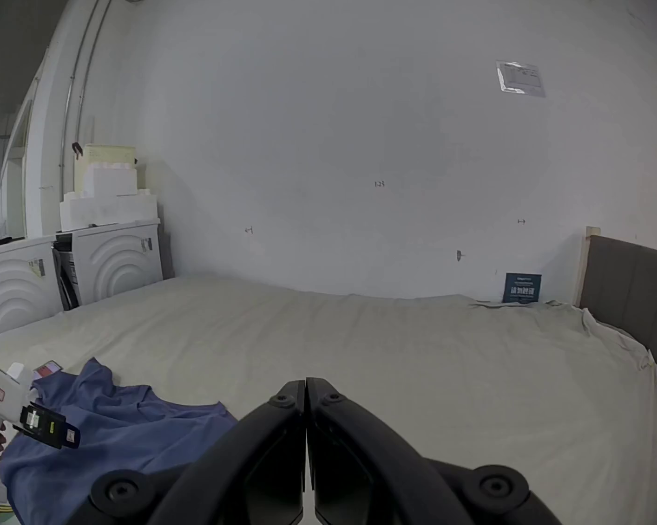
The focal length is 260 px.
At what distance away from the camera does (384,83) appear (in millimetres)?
951

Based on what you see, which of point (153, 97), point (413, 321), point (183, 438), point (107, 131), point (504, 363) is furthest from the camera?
point (107, 131)

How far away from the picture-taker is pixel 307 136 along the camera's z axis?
1.100 metres

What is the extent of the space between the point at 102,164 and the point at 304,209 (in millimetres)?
1109

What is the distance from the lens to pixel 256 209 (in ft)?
4.087

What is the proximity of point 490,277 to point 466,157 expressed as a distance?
0.501 m

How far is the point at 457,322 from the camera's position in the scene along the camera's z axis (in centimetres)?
76.6

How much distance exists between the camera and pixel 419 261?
1061mm

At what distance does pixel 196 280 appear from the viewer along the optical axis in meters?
1.253

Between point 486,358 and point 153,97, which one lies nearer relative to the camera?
point 486,358

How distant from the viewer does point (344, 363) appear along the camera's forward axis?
0.579 metres

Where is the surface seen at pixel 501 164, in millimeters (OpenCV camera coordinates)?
(708, -398, 882)

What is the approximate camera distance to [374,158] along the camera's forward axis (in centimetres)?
103.7

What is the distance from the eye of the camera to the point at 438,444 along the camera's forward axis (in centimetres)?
32.9

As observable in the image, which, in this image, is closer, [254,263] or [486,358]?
[486,358]

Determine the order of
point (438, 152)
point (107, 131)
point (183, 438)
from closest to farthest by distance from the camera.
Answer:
point (183, 438)
point (438, 152)
point (107, 131)

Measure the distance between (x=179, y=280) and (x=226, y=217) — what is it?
0.413 m

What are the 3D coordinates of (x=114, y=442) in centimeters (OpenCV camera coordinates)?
(-33.6, 29.0, 25.8)

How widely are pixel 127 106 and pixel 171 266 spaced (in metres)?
1.398

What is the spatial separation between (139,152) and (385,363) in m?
2.000

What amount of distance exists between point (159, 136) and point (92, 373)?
158.8cm

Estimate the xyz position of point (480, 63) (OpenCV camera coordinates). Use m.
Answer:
(0.669, -0.851, 0.800)

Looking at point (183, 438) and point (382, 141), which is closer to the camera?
point (183, 438)
